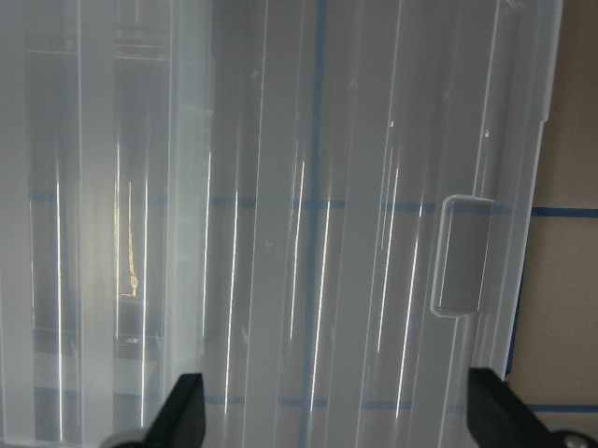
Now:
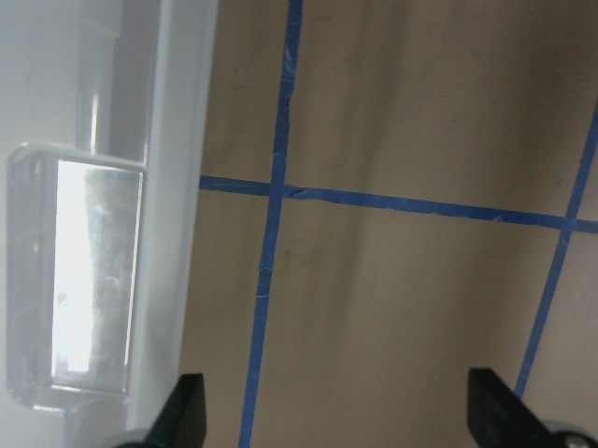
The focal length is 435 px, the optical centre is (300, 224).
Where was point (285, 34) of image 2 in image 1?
[310, 106]
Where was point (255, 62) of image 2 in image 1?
[293, 125]
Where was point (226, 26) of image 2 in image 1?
[274, 106]
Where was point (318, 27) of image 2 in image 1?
[330, 99]
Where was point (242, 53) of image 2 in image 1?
[284, 121]
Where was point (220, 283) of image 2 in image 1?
[281, 271]
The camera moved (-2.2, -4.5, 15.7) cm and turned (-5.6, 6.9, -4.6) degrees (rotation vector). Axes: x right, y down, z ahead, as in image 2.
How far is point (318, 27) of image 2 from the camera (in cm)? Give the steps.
In image 1: (330, 99)
Lens distortion: small
With the camera's turn undone = (330, 99) rotated by (5.6, -6.9, 4.6) degrees = (290, 53)
Disparity in x = 290 - 318 = -28 px
Pixels from centre = 290 - 300 = -10 px
Depth = (focal length * move right - pixels from centre * move ahead) / disparity = (435 * (-2.2) - (-10) * 15.7) / (-28) = (-957 - (-157)) / (-28) = -800 / (-28) = 28.6 cm
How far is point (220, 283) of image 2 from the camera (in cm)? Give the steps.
In image 1: (281, 271)
Lens distortion: small
With the camera's turn undone = (281, 271) rotated by (5.6, -6.9, 4.6) degrees = (226, 225)
Disparity in y = 225 - 283 = -58 px
Pixels from centre = 225 - 224 = 1 px
Depth = (focal length * move down - pixels from centre * move ahead) / disparity = (435 * (-4.5) - 1 * 15.7) / (-58) = (-1957.5 - 15.7) / (-58) = -1973.2 / (-58) = 34.0 cm
